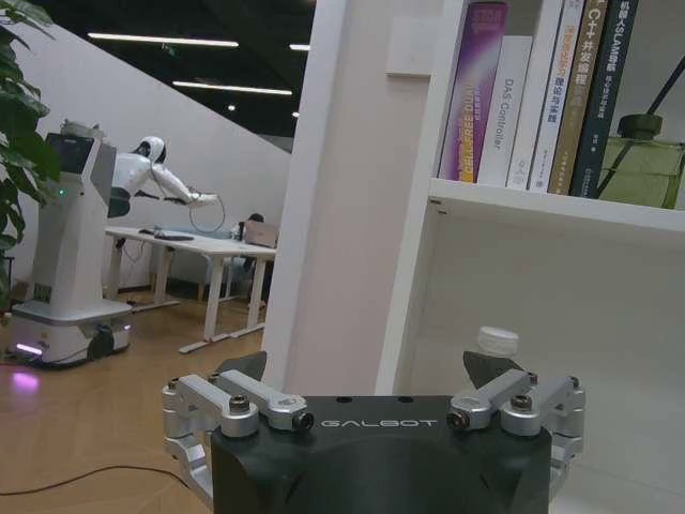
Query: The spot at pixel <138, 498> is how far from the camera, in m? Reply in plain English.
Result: About 1.44 m from the camera.
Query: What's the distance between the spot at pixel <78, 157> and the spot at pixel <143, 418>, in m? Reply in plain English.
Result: I'd say 1.37 m.
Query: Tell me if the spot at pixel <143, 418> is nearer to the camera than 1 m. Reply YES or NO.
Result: NO
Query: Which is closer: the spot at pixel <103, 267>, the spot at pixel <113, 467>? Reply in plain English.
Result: Pretty sure it's the spot at pixel <113, 467>.
